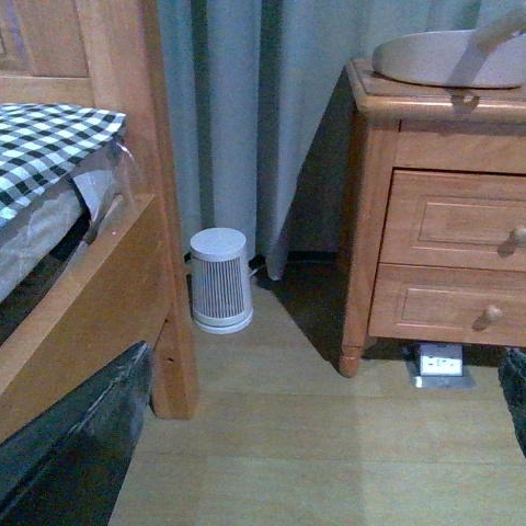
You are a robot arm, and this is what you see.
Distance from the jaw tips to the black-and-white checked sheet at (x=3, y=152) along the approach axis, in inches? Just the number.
9.2
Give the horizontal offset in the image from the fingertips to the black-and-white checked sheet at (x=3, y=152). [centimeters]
21.2 to the left
